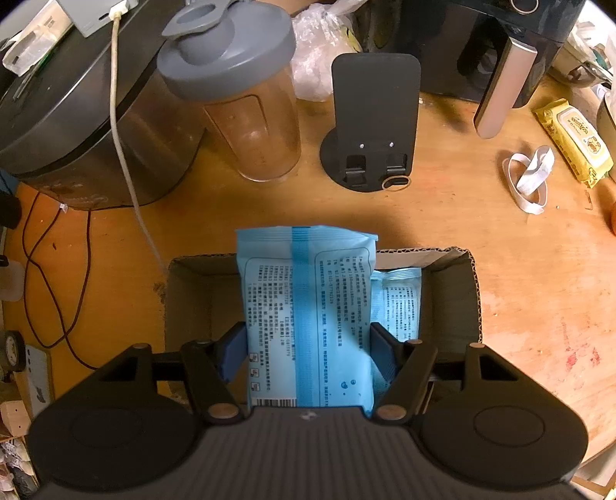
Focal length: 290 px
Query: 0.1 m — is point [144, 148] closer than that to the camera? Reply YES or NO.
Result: NO.
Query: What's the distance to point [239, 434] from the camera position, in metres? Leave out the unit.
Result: 0.048
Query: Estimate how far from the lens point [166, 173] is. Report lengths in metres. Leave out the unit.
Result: 0.235
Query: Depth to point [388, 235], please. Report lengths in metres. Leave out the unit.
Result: 0.266
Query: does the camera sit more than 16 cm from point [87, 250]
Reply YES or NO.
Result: YES.
